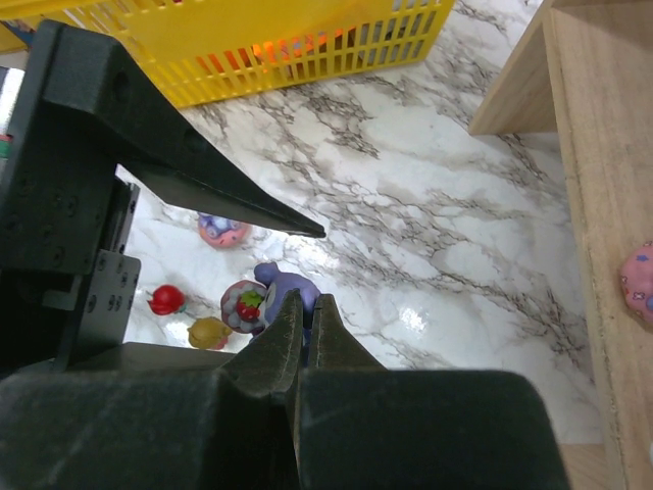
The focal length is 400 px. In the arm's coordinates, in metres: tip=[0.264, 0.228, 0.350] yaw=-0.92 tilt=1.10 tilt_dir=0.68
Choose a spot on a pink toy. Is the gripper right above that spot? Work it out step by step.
Pink toy: at (638, 267)
Spot straight below the gripper: (336, 326)
Error right in the image ≈ 0.191 m
Error up in the image ≈ 0.027 m
Image right, in the arm's axes = (cos(yaw), sin(yaw)) = (cos(-0.92), sin(-0.92)) = (0.606, -0.796)
Image up, in the arm's axes = (-sin(yaw), cos(yaw)) = (0.796, 0.606)
Move = error right × image right + error up × image up = 0.191 × (0.606, -0.796) + 0.027 × (0.796, 0.606) = (0.137, -0.136) m
Target = tip + move = (0.264, 0.228) + (0.137, -0.136) = (0.401, 0.092) m
Distance to move = √(0.137² + (-0.136)²) = 0.193 m
Lined up (within 0.02 m)? 0.193 ≥ 0.02, so no
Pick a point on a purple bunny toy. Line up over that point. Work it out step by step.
Purple bunny toy: at (278, 281)
Spot straight below the gripper: (336, 326)
Error right in the image ≈ -0.019 m
Error up in the image ≈ 0.012 m
Image right, in the arm's axes = (cos(yaw), sin(yaw)) = (cos(-0.92), sin(-0.92)) = (0.606, -0.796)
Image up, in the arm's axes = (-sin(yaw), cos(yaw)) = (0.796, 0.606)
Move = error right × image right + error up × image up = -0.019 × (0.606, -0.796) + 0.012 × (0.796, 0.606) = (-0.002, 0.022) m
Target = tip + move = (0.264, 0.228) + (-0.002, 0.022) = (0.262, 0.250) m
Distance to move = √((-0.002)² + 0.022²) = 0.022 m
Lined up already (within 0.02 m)? 0.022 ≥ 0.02, so no
